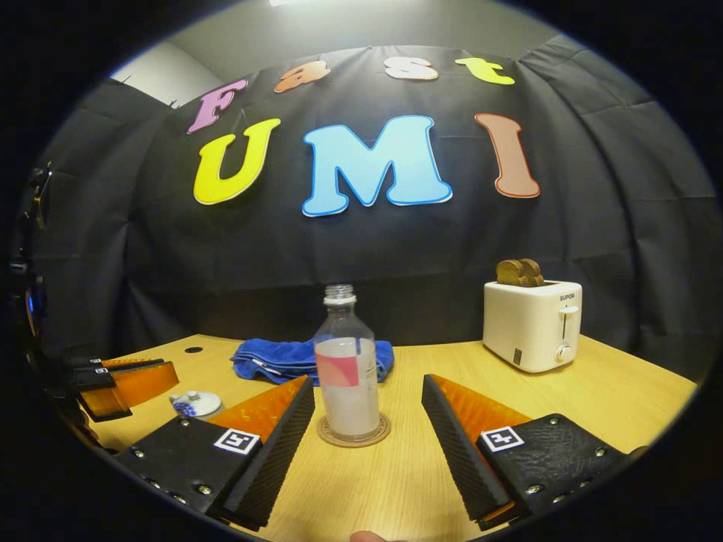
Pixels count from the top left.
| measured depth of the point at 259,107 | 0.62 m. |
| distance from the point at 449,363 to the point at 530,235 | 0.40 m. |
| less depth (the point at 273,271 vs the point at 449,363) | The point at 449,363. |
| distance camera to the point at 271,337 | 0.62 m. |
